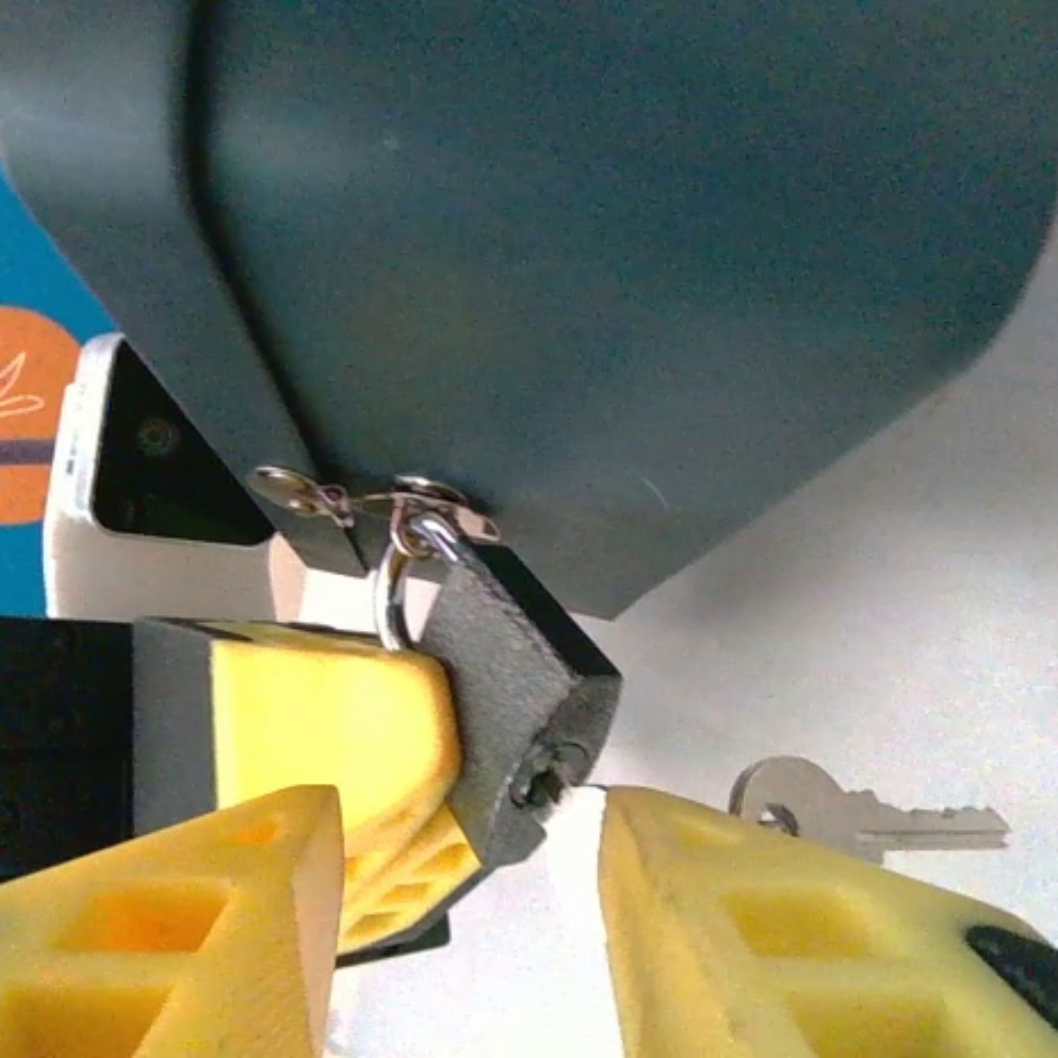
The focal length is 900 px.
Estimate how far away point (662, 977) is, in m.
0.073
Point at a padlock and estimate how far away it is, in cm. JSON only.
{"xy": [518, 676], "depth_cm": 10.8}
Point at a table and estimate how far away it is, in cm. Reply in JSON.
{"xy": [1043, 625], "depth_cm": 13.2}
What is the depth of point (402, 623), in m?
0.135
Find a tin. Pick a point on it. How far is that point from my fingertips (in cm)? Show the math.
Where the fingertips would meet: pixel (480, 831), depth ≈ 9.4 cm
Tin: pixel (607, 235), depth ≈ 6.6 cm
Ahead = object depth − fingertip depth = 6.6 − 9.4 = -2.8 cm
Right of the fingertips ≈ 0.9 cm
Down from the fingertips ≈ -5.4 cm
Distance = √(ahead² + right² + down²) = √((-2.8)² + 0.9² + (-5.4)²) = 6.1 cm
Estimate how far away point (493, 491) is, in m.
0.125
